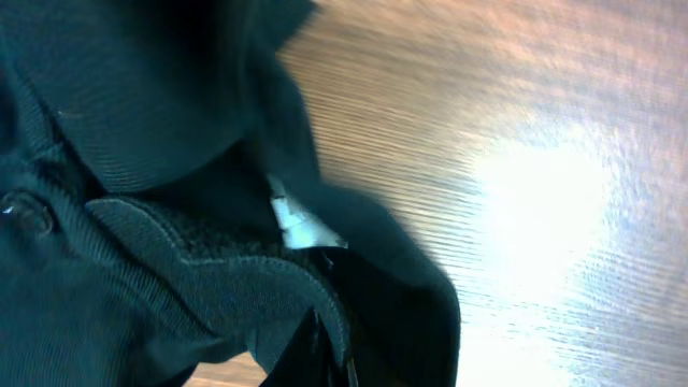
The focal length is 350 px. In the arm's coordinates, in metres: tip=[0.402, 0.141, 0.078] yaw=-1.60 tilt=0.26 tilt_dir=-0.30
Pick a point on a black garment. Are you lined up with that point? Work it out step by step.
Black garment: at (154, 119)
Where the gripper would land: (329, 230)
Error right in the picture ≈ -0.071 m
Error up in the picture ≈ 0.055 m
Picture right, in the arm's axes = (cos(yaw), sin(yaw)) = (cos(-1.60), sin(-1.60)) = (-0.029, -1.000)
Picture up, in the arm's axes = (-sin(yaw), cos(yaw)) = (1.000, -0.029)
Move = error right × picture right + error up × picture up = -0.071 × (-0.029, -1.000) + 0.055 × (1.000, -0.029) = (0.057, 0.069) m
Goal = tip + move = (0.402, 0.141) + (0.057, 0.069) = (0.459, 0.210) m
Distance to move = √(0.057² + 0.069²) = 0.089 m
Lined up (within 0.02 m)? 0.089 ≥ 0.02, so no
